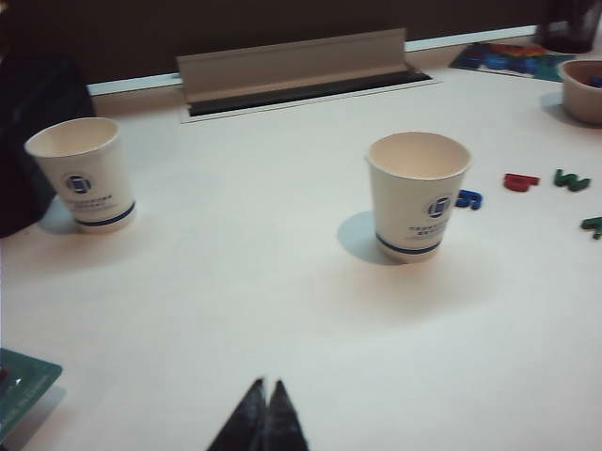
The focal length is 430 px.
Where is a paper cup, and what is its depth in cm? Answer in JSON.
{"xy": [419, 193], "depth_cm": 29.2}
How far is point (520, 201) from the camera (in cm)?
40.3
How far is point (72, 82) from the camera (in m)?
0.512
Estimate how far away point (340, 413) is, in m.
0.247
